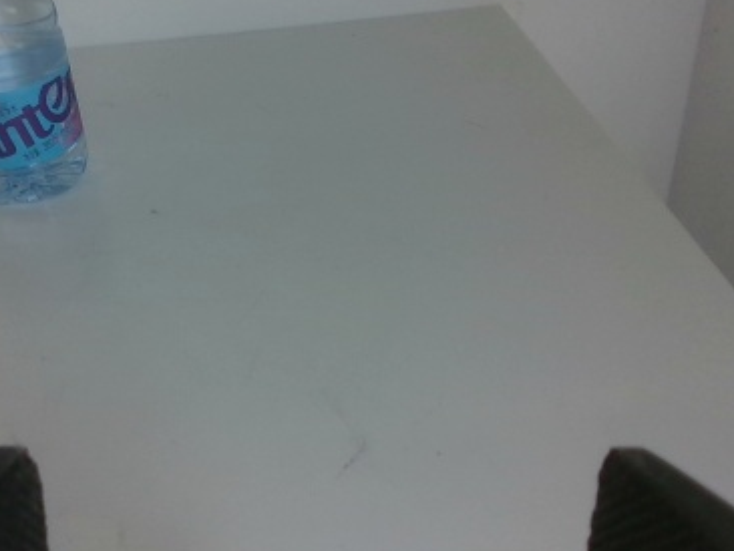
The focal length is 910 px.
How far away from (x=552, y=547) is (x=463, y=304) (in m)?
0.12

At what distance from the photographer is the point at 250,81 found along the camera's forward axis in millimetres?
571

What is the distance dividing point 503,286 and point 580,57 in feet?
1.25

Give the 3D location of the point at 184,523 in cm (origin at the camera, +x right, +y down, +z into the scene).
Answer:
(-5.7, 7.8, 28.2)

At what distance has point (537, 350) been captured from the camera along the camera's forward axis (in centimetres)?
35.6

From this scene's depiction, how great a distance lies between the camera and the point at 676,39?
0.73 metres

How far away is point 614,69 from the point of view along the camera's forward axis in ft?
2.39

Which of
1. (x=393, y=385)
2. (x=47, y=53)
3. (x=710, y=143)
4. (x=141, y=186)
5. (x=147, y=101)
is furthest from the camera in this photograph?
(x=710, y=143)

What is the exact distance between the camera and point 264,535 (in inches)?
11.00

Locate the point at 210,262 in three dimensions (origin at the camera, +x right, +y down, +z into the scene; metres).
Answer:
(-0.071, -0.006, 0.405)

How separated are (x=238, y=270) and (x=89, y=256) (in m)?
0.07

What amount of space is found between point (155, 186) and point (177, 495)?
21.2cm

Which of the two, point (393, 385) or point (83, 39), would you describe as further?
point (83, 39)

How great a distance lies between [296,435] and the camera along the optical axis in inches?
12.44

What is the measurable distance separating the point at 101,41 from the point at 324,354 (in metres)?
0.37

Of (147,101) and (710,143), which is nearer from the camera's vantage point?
(147,101)

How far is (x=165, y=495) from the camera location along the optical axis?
0.29m

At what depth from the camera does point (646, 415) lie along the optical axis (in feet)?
1.08

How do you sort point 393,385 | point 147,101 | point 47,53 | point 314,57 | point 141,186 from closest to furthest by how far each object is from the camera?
point 393,385
point 47,53
point 141,186
point 147,101
point 314,57

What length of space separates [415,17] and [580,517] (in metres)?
0.46

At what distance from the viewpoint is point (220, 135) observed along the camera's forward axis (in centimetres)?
51.0

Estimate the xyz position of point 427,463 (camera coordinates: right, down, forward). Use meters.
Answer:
(0.020, 0.062, 0.306)

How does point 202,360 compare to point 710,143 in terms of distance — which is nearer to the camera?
point 202,360
